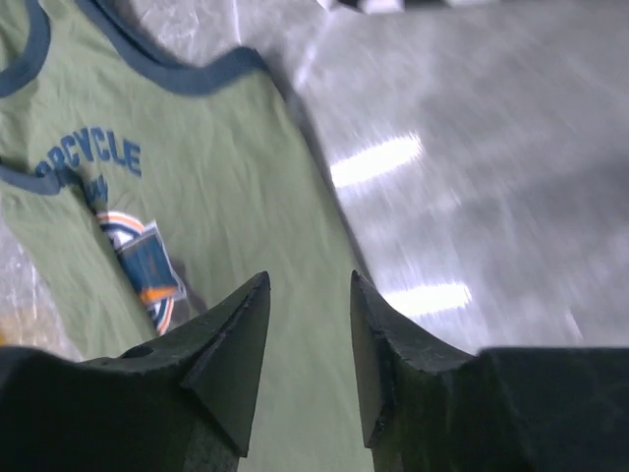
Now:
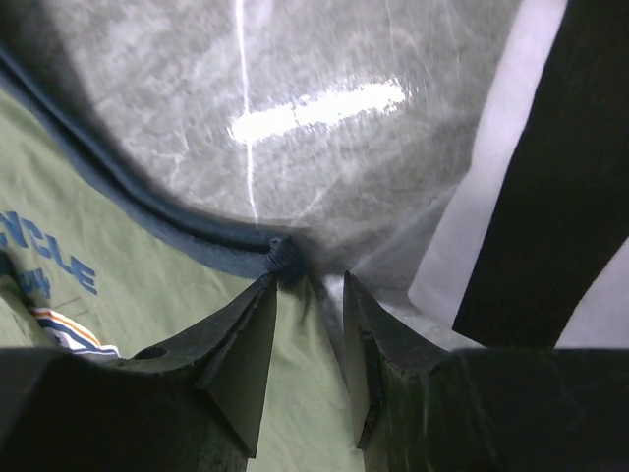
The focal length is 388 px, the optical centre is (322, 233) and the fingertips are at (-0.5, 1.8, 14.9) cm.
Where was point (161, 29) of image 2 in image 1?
out of view
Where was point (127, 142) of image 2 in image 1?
[160, 37]
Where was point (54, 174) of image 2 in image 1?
[114, 81]
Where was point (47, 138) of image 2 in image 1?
[111, 51]
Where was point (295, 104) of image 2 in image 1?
out of view
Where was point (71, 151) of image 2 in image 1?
[124, 46]
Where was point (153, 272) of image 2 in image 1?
[178, 124]
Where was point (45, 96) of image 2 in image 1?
[111, 10]
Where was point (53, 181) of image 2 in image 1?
[113, 86]
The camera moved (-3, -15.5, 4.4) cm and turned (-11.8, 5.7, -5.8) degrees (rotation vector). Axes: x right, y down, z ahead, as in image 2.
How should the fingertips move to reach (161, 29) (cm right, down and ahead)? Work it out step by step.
In image 1: out of view, so can't triangulate
Estimated depth ≈ 14.4 cm
Right of the camera = (x - centre x) × depth / focal length = (161 - 322) × 14.4 / 388 = -6.0 cm
Down from the camera = (y - centre y) × depth / focal length = (29 - 233) × 14.4 / 388 = -7.6 cm
Offset = (right, down, depth) - fingertips = (-6.0, -7.6, 14.4) - (-0.5, 1.8, 14.9) = (-5.5, -9.4, -0.5) cm
Is that point where the fingertips would close? no
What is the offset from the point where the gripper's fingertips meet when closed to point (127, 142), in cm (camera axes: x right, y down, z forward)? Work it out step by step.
In image 1: (160, 37)
Lens distortion: small
With the camera's turn undone = (160, 37) rotated by (11.8, -5.7, 5.8) degrees = (113, -113)
Disparity in y = -113 - 142 = -255 px
Pixels from centre = -113 - 233 = -346 px
Depth = (focal length × move down - pixels from centre × move ahead) / disparity = (388 × (-15.5) - (-346) × 4.4) / (-255) = (-6014 - (-1522.4)) / (-255) = -4491.6 / (-255) = 17.6 cm
Right of the camera = (x - centre x) × depth / focal length = (127 - 322) × 17.6 / 388 = -8.8 cm
Down from the camera = (y - centre y) × depth / focal length = (142 - 233) × 17.6 / 388 = -4.1 cm
Offset = (right, down, depth) - fingertips = (-8.8, -4.1, 17.6) - (-0.5, 1.8, 14.9) = (-8.3, -5.9, 2.7) cm
Is that point where the fingertips would close? no
